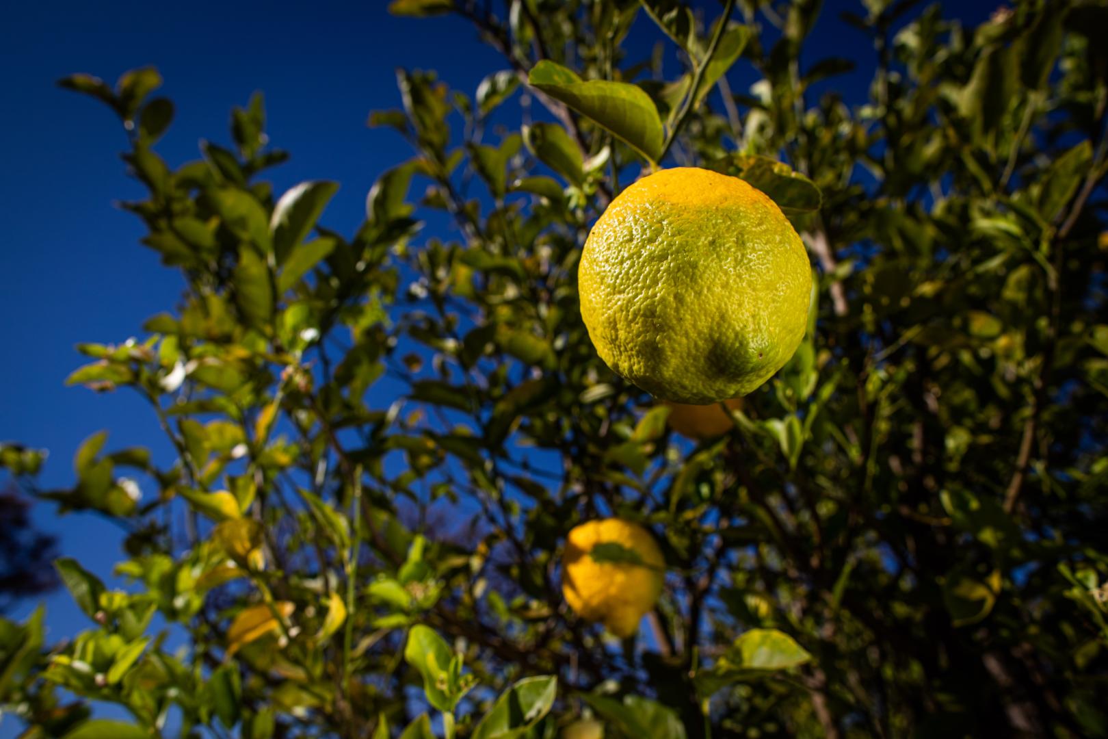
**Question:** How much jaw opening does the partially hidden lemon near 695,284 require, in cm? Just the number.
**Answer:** 7.5

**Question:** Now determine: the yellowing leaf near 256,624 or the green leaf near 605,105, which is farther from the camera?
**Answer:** yellowing leaf

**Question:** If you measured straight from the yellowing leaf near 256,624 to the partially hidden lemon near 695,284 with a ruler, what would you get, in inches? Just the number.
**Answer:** 15.3

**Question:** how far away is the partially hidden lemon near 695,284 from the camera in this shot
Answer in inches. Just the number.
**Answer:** 9.2

